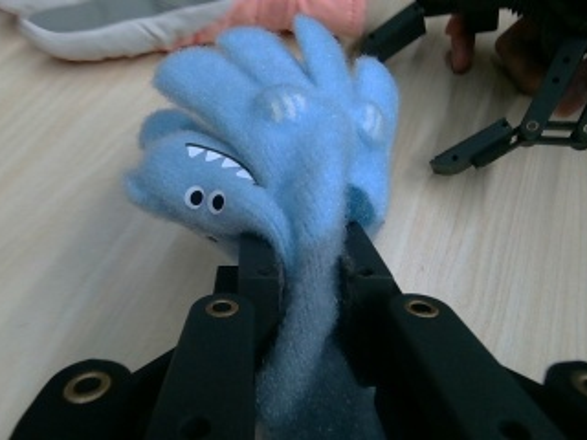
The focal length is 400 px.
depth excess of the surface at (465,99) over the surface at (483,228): 1.6 in
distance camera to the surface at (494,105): 10.7 in
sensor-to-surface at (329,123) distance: 4.0 in
